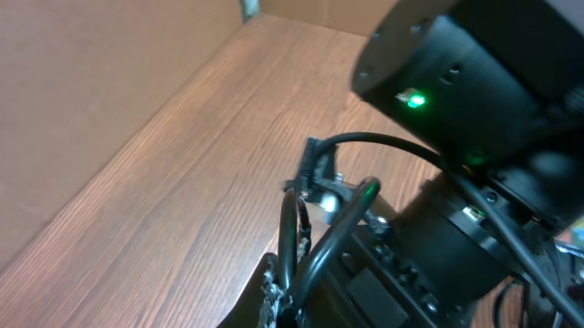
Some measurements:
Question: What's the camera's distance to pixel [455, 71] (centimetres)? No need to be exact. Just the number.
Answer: 10

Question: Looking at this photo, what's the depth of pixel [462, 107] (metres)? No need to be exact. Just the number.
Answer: 0.10

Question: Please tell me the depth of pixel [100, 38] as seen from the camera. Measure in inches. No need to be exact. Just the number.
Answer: 20

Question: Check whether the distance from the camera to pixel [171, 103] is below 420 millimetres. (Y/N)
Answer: N

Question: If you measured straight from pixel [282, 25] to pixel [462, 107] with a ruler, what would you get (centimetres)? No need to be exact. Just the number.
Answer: 82

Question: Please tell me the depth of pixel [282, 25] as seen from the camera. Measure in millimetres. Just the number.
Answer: 829

